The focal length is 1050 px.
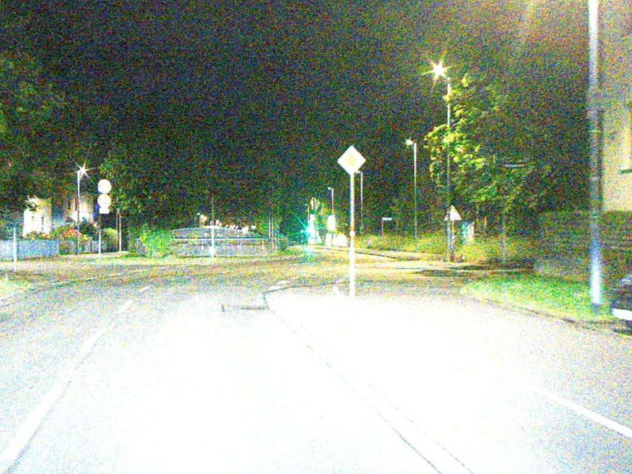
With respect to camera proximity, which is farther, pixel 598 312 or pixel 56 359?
pixel 598 312

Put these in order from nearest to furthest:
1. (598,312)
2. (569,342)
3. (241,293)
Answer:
(569,342) < (598,312) < (241,293)

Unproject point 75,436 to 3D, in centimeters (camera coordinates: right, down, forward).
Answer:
(-172, 136, 742)

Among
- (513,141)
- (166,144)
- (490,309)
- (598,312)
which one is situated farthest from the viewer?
(166,144)

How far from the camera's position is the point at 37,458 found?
6753mm

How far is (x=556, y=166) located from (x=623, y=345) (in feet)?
97.4

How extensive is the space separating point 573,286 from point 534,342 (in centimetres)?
658

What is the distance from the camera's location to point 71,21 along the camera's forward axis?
3180 centimetres

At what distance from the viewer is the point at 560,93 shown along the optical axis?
45.3 meters

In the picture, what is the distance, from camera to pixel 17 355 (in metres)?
12.1

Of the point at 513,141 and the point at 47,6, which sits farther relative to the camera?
the point at 513,141

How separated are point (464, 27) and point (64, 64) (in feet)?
55.6

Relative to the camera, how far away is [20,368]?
10909mm

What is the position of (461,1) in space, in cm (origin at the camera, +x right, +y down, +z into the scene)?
(560, -869, 4138)

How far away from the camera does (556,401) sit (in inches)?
355

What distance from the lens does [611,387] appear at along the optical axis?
9755mm

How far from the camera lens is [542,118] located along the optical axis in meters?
39.8

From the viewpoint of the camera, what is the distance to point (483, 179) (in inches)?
2157

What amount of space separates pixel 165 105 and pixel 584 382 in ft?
143

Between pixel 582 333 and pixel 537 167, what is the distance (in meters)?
34.2

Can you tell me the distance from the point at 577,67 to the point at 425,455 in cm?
3822

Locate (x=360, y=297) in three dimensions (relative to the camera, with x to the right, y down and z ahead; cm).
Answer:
(86, 113, 2060)
